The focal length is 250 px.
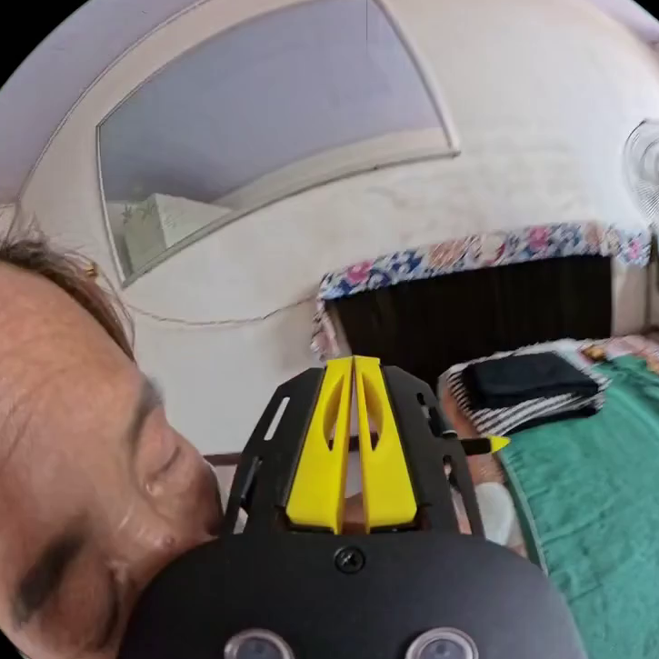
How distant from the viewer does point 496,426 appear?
22.55 inches

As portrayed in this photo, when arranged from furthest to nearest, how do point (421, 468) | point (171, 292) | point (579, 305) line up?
point (171, 292) > point (579, 305) > point (421, 468)

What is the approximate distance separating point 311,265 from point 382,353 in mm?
510

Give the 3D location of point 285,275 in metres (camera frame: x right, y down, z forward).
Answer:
(-0.208, -0.257, 1.208)

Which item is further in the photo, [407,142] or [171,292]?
[171,292]

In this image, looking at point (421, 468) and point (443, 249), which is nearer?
point (421, 468)

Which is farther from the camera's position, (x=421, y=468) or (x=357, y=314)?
(x=357, y=314)

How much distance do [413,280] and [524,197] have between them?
72.3cm

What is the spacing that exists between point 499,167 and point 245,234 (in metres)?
1.266

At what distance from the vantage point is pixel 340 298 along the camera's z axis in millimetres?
1059

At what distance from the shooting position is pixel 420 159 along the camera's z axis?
3.262 ft

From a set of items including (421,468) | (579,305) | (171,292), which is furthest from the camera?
(171,292)

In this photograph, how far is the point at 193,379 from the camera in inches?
56.88

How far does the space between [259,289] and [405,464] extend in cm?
126.4

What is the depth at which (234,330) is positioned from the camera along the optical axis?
1.318 m

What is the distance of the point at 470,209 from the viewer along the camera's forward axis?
975 millimetres

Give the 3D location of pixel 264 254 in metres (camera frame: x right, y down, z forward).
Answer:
(-0.316, -0.372, 1.221)

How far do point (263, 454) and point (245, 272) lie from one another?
50.98 inches

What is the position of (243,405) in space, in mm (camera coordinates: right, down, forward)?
(-502, 422, 1377)

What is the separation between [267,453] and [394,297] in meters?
1.003

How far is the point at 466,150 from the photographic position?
3.082ft

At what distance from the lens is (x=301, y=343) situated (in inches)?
48.27

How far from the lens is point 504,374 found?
696mm
